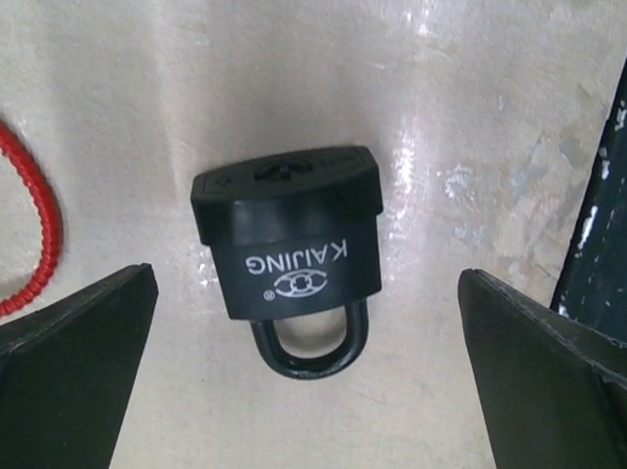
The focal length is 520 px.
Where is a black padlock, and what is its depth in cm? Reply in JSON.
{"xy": [288, 206], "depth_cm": 15.0}
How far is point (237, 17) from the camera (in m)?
0.156
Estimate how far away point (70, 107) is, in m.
0.158
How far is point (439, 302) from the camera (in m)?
0.208
